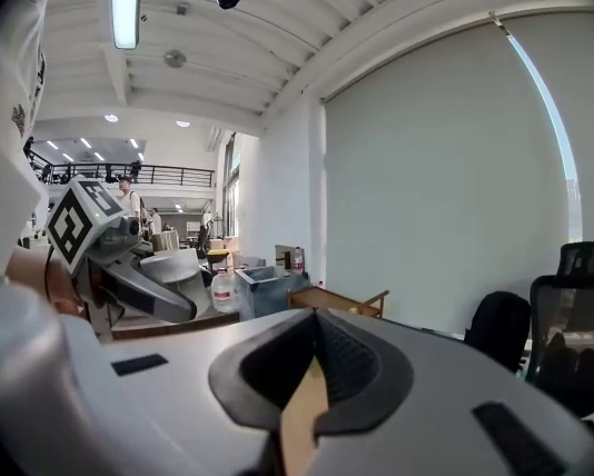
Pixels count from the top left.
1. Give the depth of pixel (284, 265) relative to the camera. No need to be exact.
Around 1.8 metres.
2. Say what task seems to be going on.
The gripper seems to be held over the workspace, but it's not clear what specific task is being done.
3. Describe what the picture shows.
A wide-angle view from a gripper with black fingers shows a bright, high-ceilinged room with a large pale blind, dark chairs on the right, and a cube with black-and-white markers beside some containers on the left.
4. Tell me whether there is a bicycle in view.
No, there is no bicycle in view.
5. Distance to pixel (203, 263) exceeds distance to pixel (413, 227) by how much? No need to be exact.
The gap is 2.9 metres.
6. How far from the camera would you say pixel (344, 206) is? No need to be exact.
Depth: 1.5 metres.
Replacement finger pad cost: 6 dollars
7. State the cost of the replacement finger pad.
The replacement finger pad costs 6 dollars.
